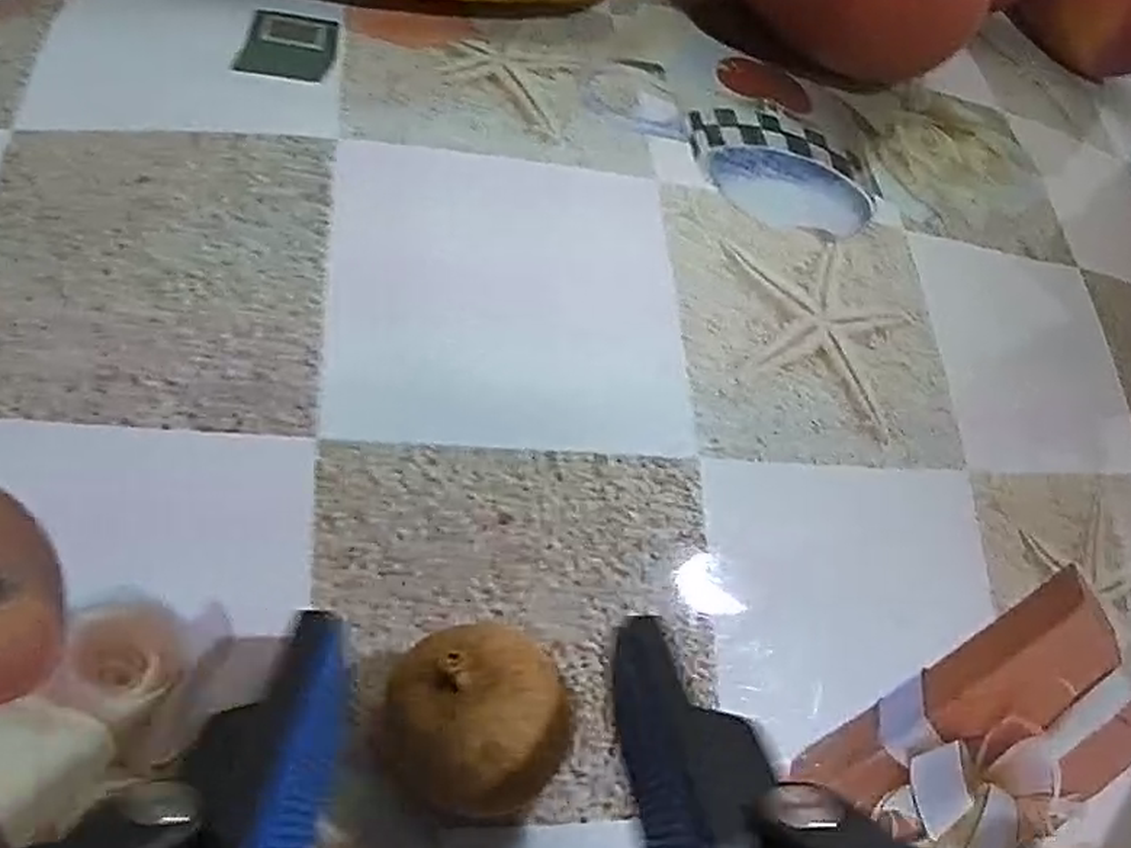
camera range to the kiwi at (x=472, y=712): 11cm
